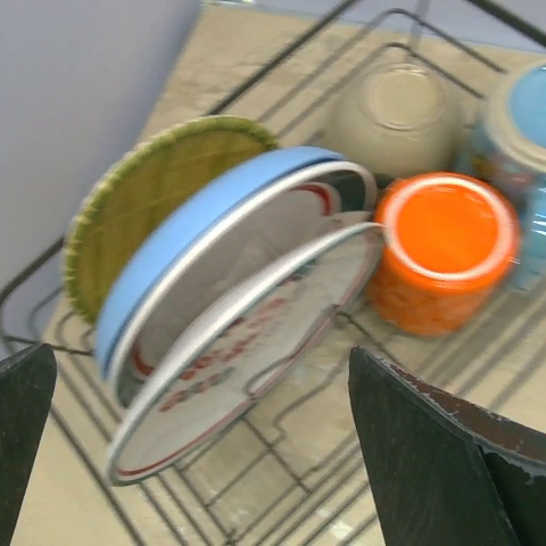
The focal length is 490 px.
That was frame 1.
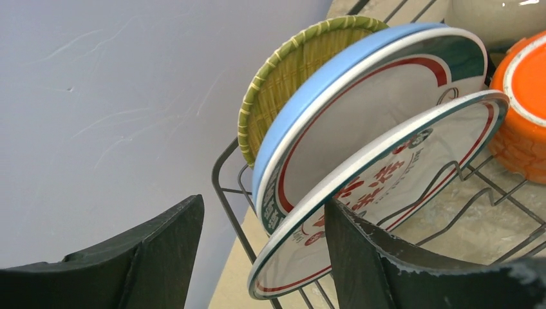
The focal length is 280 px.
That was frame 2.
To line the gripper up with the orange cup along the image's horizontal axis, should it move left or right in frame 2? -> Right
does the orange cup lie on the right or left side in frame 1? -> Right
